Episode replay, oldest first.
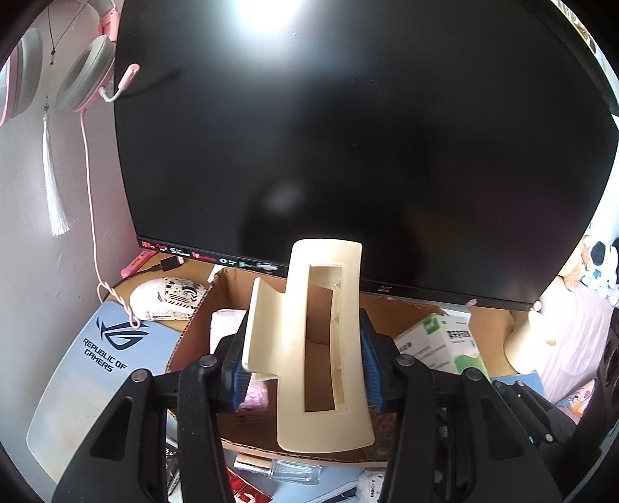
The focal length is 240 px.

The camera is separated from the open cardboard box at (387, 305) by 23 centimetres.
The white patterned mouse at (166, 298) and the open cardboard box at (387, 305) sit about 26 centimetres from each other.
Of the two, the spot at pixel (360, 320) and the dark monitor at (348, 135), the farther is the dark monitor at (348, 135).
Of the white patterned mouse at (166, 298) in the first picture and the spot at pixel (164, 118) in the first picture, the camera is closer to the spot at pixel (164, 118) in the first picture.
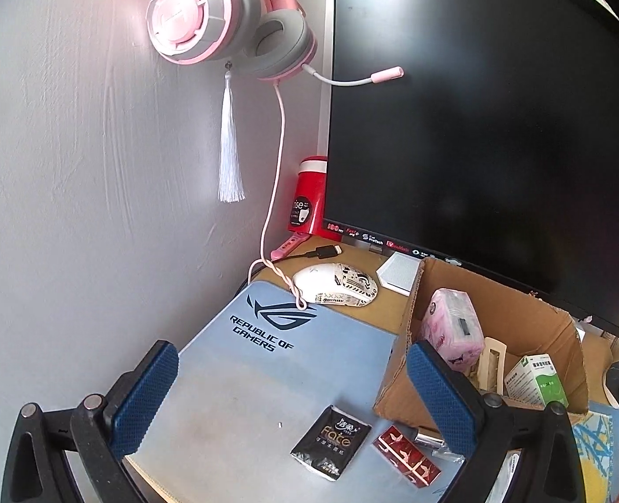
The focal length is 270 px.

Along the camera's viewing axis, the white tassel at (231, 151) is 28 centimetres out.
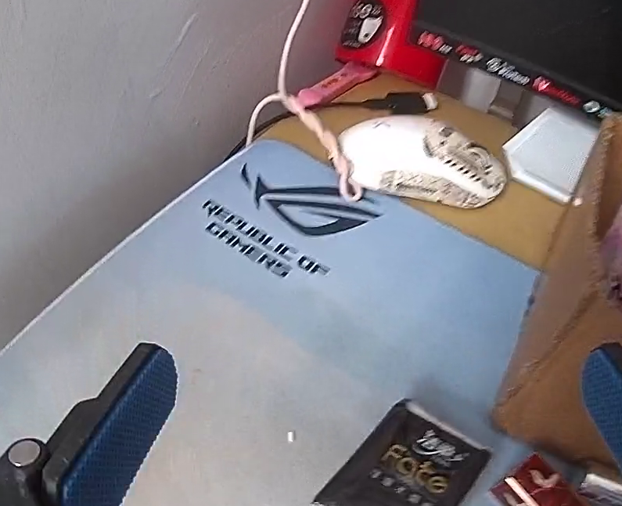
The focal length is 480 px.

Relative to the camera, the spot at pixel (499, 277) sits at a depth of 27 centimetres.
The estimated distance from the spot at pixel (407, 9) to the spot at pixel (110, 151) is 27 centimetres.
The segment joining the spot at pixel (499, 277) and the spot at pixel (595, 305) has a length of 14 centimetres.
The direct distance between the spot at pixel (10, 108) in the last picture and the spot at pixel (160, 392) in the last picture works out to 18 centimetres.
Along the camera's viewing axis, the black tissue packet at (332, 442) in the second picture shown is 19 centimetres out.
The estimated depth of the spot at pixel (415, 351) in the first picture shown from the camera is 12 centimetres.
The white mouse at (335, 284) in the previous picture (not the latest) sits 35 centimetres from the camera.
